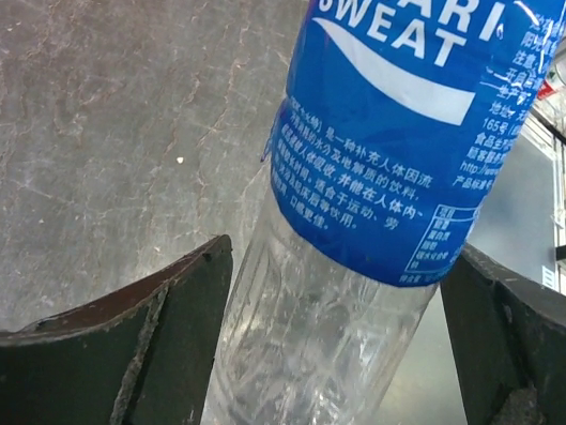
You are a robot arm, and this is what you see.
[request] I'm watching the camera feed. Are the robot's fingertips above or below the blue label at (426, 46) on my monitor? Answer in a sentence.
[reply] The robot's fingertips appear below the blue label at (426, 46) in the picture.
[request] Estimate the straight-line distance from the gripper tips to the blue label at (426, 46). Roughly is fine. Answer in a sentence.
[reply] The blue label at (426, 46) sits 9 cm from the gripper's fingertips.
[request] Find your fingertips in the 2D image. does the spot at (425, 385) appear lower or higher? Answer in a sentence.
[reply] In the 2D image, the spot at (425, 385) appears lower than the fingertips.
